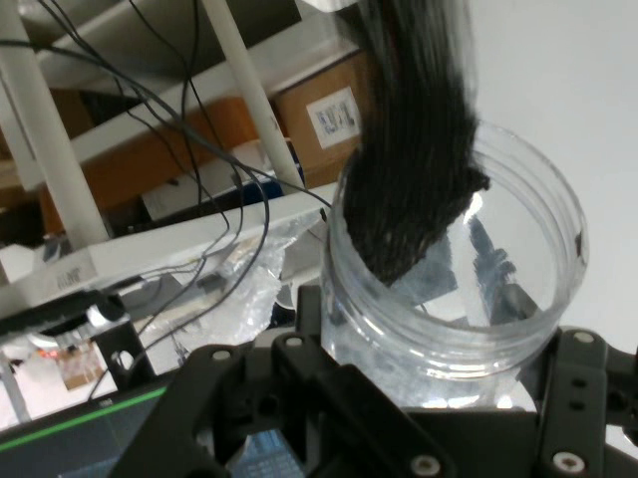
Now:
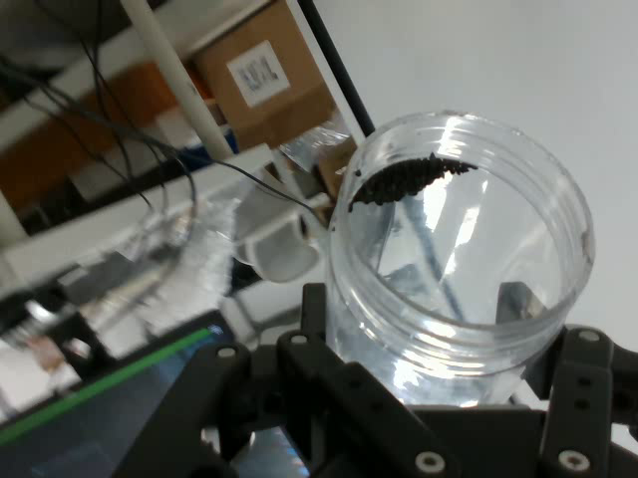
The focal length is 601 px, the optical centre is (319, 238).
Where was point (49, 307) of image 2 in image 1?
[106, 314]
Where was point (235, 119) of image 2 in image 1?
[306, 159]
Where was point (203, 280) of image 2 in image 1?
[246, 314]
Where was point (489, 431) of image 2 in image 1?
on the gripper
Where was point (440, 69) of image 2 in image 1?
[523, 132]
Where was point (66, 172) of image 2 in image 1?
[139, 189]
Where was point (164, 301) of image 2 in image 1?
[205, 330]
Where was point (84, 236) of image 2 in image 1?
[163, 245]
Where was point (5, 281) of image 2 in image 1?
[85, 276]
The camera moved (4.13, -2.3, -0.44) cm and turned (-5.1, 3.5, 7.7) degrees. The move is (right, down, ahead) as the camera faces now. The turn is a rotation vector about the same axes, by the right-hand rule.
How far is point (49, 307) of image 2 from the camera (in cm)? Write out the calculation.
Match in image 1: (106, 314)
Lens distortion: small
Corrected for the turn = (106, 314) rotated by (5.1, -3.5, -7.7) degrees = (75, 292)
Parallax in x = 75 − 49 = 26 px
Pixels from centre = 75 − 319 = -244 px
Depth = (focal length × move right − pixels from centre × move ahead) / parallax = (601 × 4.13 − (-244) × (-0.44)) / 26 = (2482.13 − 107.36) / 26 = 2374.77 / 26 = 91.3 cm
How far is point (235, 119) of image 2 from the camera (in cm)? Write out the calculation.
Match in image 1: (306, 159)
Lens distortion: small
Corrected for the turn = (306, 159) rotated by (5.1, -3.5, -7.7) degrees = (254, 109)
Parallax in x = 254 − 235 = 19 px
Pixels from centre = 254 − 319 = -65 px
Depth = (focal length × move right − pixels from centre × move ahead) / parallax = (601 × 4.13 − (-65) × (-0.44)) / 19 = (2482.13 − 28.6) / 19 = 2453.53 / 19 = 129.1 cm
